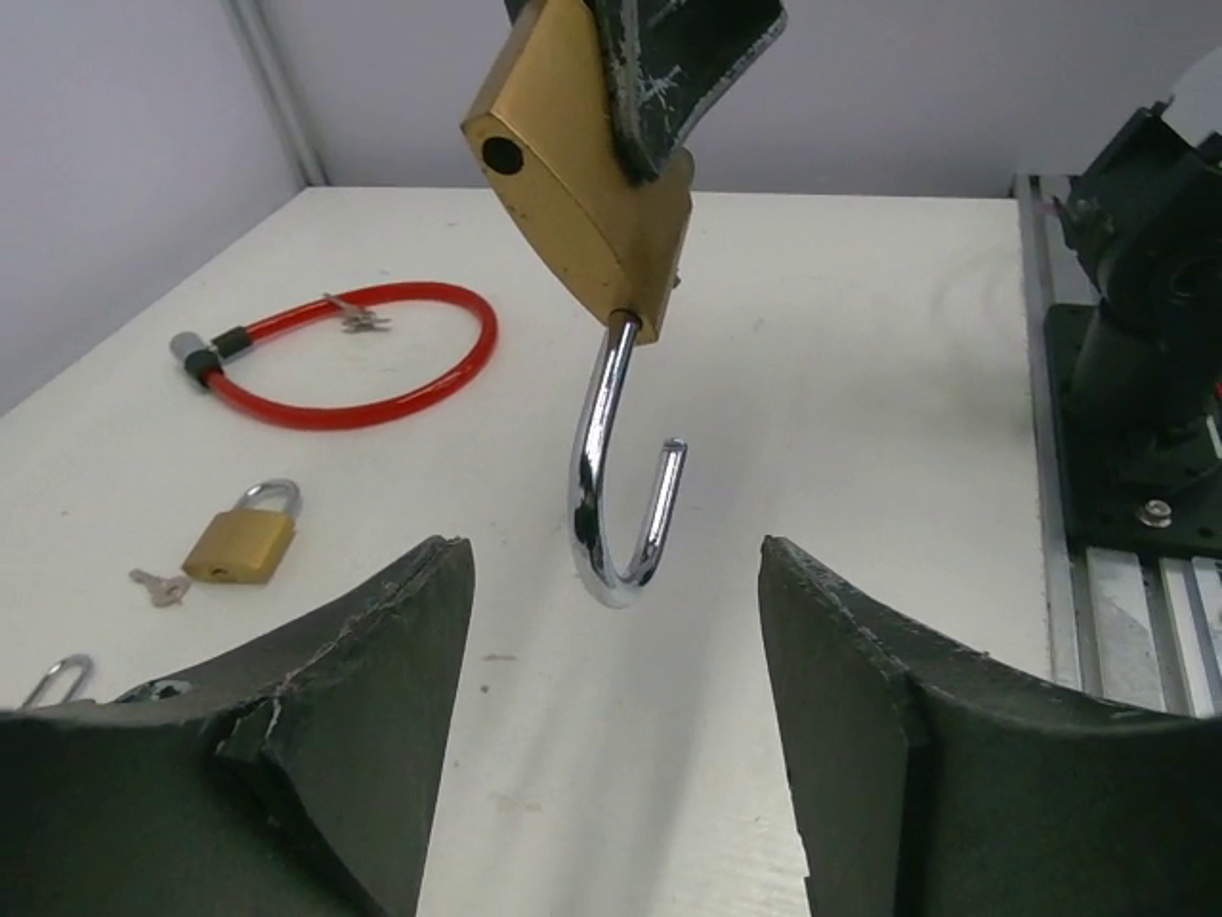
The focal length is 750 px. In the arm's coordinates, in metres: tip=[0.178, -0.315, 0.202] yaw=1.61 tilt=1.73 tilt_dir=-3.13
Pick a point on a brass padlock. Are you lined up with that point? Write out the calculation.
Brass padlock: at (608, 234)
Spot straight below the gripper: (682, 891)
Gap right in the picture ≈ 0.005 m (measured in the arm's xy plane; from this camera angle, the point appears left of the landing spot)
Gap up in the picture ≈ 0.053 m
Picture right, in the arm's axes = (cos(yaw), sin(yaw)) = (cos(1.61), sin(1.61)) = (-0.039, 0.999)
Picture up, in the arm's axes = (-sin(yaw), cos(yaw)) = (-0.999, -0.039)
Move = gap right · picture right + gap up · picture up = 0.005 · (-0.039, 0.999) + 0.053 · (-0.999, -0.039) = (-0.053, 0.003) m
Goal = tip + move = (0.178, -0.315) + (-0.053, 0.003) = (0.125, -0.312) m
Length of the move = √((-0.053)² + 0.003²) = 0.053 m
Lined up (within 0.02 m)? 0.053 ≥ 0.02, so no
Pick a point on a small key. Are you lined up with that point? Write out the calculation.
Small key: at (167, 593)
Spot straight below the gripper: (682, 891)
Gap right in the picture ≈ -0.271 m
Gap up in the picture ≈ 0.156 m
Picture right, in the arm's axes = (cos(yaw), sin(yaw)) = (cos(1.61), sin(1.61)) = (-0.039, 0.999)
Picture up, in the arm's axes = (-sin(yaw), cos(yaw)) = (-0.999, -0.039)
Move = gap right · picture right + gap up · picture up = -0.271 · (-0.039, 0.999) + 0.156 · (-0.999, -0.039) = (-0.145, -0.277) m
Goal = tip + move = (0.178, -0.315) + (-0.145, -0.277) = (0.033, -0.592) m
Length of the move = √((-0.145)² + (-0.277)²) = 0.313 m
Lined up (within 0.02 m)? 0.313 ≥ 0.02, so no
